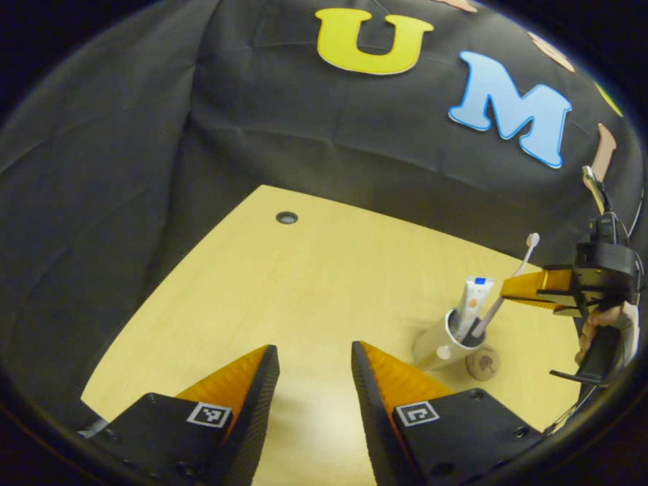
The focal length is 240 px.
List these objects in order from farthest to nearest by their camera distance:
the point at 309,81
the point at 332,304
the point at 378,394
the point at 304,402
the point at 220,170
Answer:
the point at 220,170 → the point at 309,81 → the point at 332,304 → the point at 304,402 → the point at 378,394

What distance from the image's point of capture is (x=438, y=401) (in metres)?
0.06

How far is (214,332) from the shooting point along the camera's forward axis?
0.992 ft

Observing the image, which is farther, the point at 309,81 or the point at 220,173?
the point at 220,173

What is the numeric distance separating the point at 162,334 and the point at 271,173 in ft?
2.19

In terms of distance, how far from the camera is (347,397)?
255 millimetres

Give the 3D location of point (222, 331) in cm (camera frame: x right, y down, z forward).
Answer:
(-15.4, 15.5, 30.7)

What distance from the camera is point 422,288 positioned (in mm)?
470

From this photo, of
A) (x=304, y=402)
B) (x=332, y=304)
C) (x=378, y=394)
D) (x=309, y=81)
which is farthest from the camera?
(x=309, y=81)

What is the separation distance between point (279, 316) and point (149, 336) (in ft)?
0.73

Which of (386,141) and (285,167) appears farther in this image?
(285,167)

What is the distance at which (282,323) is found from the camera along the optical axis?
34.5 cm

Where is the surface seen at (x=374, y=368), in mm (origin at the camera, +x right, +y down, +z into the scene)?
(29, 78, 108)

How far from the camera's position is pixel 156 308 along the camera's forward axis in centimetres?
30.3

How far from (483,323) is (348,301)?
241 millimetres

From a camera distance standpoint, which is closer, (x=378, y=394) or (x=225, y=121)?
(x=378, y=394)

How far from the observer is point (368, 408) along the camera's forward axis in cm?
7.6

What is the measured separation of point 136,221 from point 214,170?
0.36 metres

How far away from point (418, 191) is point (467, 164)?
187 mm

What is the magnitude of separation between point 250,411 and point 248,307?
308 millimetres

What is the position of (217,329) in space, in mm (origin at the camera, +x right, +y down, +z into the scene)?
(-162, 152, 308)

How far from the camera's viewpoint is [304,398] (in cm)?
24.6

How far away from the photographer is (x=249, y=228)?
53.7 centimetres
